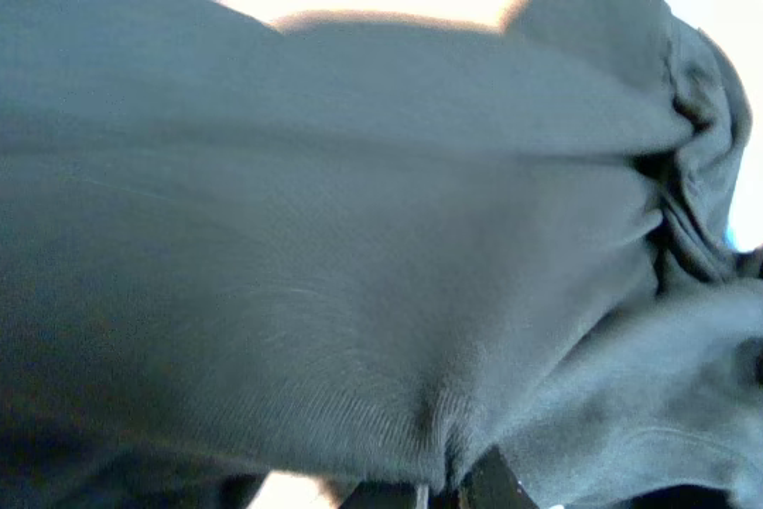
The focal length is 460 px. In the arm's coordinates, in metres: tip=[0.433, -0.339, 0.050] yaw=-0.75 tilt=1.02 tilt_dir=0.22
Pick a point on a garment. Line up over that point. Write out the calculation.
Garment: at (365, 266)
Where the gripper would land: (295, 412)
Gap right in the image ≈ 0.022 m
Gap up in the image ≈ 0.052 m
Image right, in the arm's axes = (cos(yaw), sin(yaw)) = (cos(-0.75), sin(-0.75)) = (0.732, -0.682)
Image up, in the arm's axes = (-sin(yaw), cos(yaw)) = (0.682, 0.732)
Move = gap right × image right + gap up × image up = 0.022 × (0.732, -0.682) + 0.052 × (0.682, 0.732) = (0.052, 0.023) m
New position = tip + move = (0.433, -0.339) + (0.052, 0.023) = (0.485, -0.316) m
Length of the move = √(0.052² + 0.023²) = 0.057 m
Lined up to begin with (within 0.02 m)? 0.057 ≥ 0.02, so no
